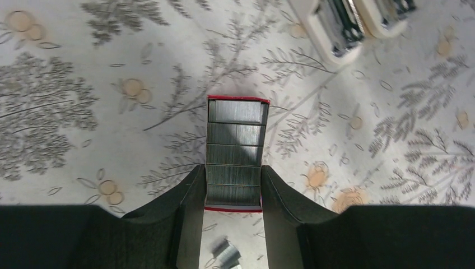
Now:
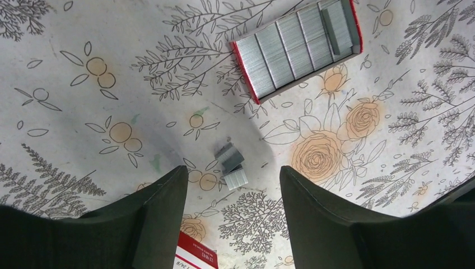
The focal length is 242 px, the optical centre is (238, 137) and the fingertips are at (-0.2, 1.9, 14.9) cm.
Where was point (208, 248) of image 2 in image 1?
out of view
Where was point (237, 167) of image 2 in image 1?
[234, 264]
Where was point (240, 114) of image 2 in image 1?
[234, 215]
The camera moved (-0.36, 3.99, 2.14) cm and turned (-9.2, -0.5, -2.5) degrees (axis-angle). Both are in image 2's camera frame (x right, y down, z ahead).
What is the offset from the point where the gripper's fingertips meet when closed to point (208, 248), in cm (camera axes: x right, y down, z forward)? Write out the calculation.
Same point in image 1: out of view, so can't triangulate
Estimated depth ≈ 17.6 cm
Right of the camera = (x - centre x) × depth / focal length = (208 - 238) × 17.6 / 242 = -2.2 cm
Down from the camera = (y - centre y) × depth / focal length = (248 - 137) × 17.6 / 242 = 8.1 cm
Offset = (right, down, depth) - fingertips = (-2.2, 8.1, 17.6) - (-0.2, 1.9, 14.9) = (-2.0, 6.2, 2.7) cm
Between the fingers? no
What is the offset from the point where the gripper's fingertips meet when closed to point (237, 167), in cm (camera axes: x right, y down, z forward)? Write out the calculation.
Same point in image 1: (234, 264)
Lens distortion: small
Without the rotation = (234, 264) rotated by (9.2, 0.5, 2.5) degrees = (232, 218)
Parallax in y = 218 - 167 = 51 px
Pixels from centre = 218 - 137 = 81 px
Depth = (focal length × move down - pixels from centre × move ahead) / parallax = (242 × 3.99 - 81 × 2.14) / 51 = (965.58 - 173.34) / 51 = 792.24 / 51 = 15.5 cm
Right of the camera = (x - centre x) × depth / focal length = (237 - 238) × 15.5 / 242 = -0.1 cm
Down from the camera = (y - centre y) × depth / focal length = (167 - 137) × 15.5 / 242 = 1.9 cm
Offset = (right, down, depth) - fingertips = (-0.1, 1.9, 15.5) - (-0.2, 1.9, 14.9) = (0.1, 0.0, 0.6) cm
Between the fingers? yes
